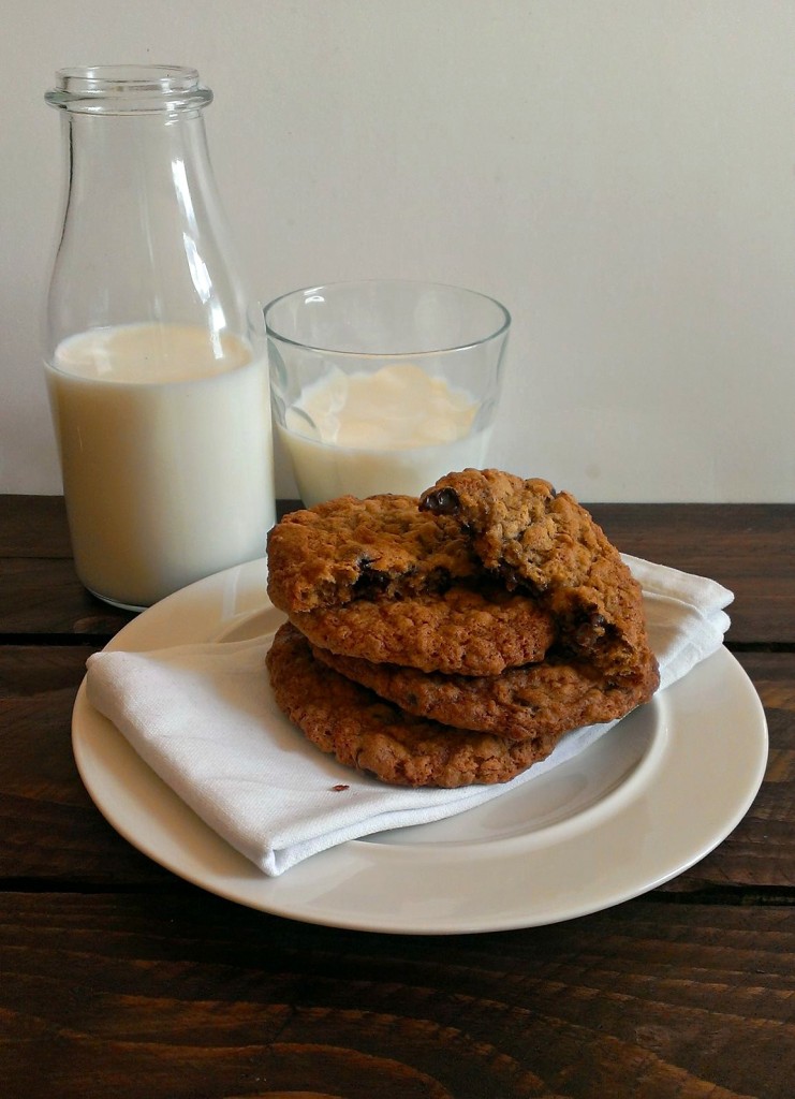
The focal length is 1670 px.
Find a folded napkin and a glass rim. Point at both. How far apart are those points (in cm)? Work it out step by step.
Folded napkin: at (289, 773), depth ≈ 48.5 cm
Glass rim: at (389, 353), depth ≈ 68.5 cm
Offset across the image ≈ 14.8 cm
Depth offset = 68.5 − 48.5 = 20.0 cm
Straight-line distance = √(offset across the image² + depth offset²) = √(14.8² + 20.0²) = 24.9 cm
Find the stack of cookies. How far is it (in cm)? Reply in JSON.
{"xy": [453, 628], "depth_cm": 48.5}
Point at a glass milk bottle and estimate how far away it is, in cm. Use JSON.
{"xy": [151, 343], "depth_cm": 58.8}
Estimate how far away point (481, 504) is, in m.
0.502
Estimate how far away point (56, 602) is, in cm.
62.9
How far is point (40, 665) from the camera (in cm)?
58.0
